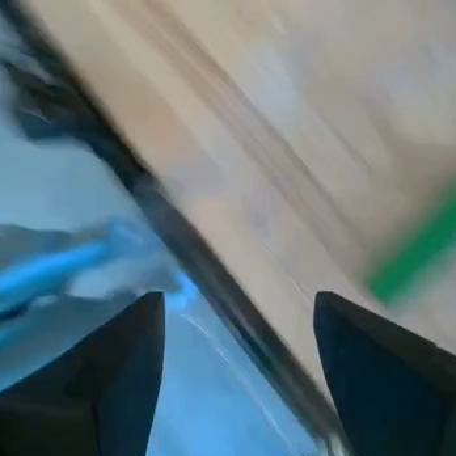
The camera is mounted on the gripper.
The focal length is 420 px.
**Left or right: where is the green block at (433, 243) relative to the jaws?**
The answer is right.

**How far forward must the end effector still travel before its fingertips draw even with the green block at (433, 243)?**
I'd say 0.102 m.

